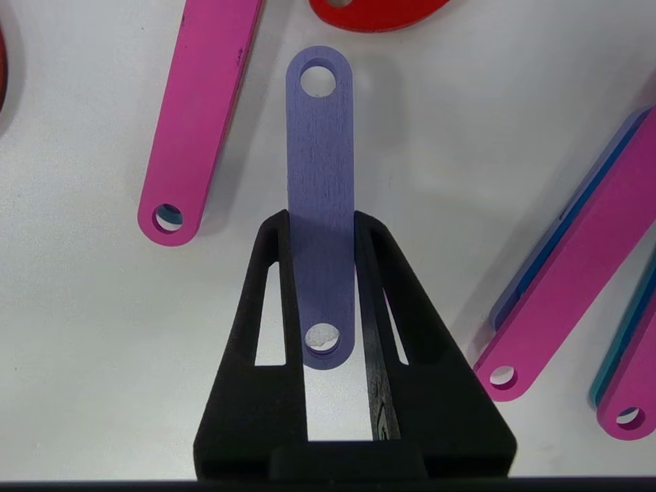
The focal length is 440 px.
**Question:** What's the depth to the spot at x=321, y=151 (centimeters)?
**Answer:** 11.8 cm, roughly.

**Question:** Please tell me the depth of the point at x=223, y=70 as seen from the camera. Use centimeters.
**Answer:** I'd estimate 12.7 cm.

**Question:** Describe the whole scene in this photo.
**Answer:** A black two-fingered gripper holds a purple strip with a round hole at each end above a white surface. Pink strips lie to the left and right, some on top of blue or teal ones. Parts of red pieces show at the top and left edges.

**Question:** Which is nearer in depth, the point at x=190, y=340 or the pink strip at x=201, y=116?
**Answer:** The pink strip at x=201, y=116 is nearer the lens.

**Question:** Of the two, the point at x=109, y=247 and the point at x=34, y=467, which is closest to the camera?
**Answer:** The nearer one is the point at x=109, y=247.

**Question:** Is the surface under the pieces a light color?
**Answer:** Yes, it is white.

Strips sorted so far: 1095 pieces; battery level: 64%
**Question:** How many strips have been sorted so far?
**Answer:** So far, 1095 pieces have been sorted.

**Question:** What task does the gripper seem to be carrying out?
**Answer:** It seems to be picking up or placing a flat strip among other colored pieces.

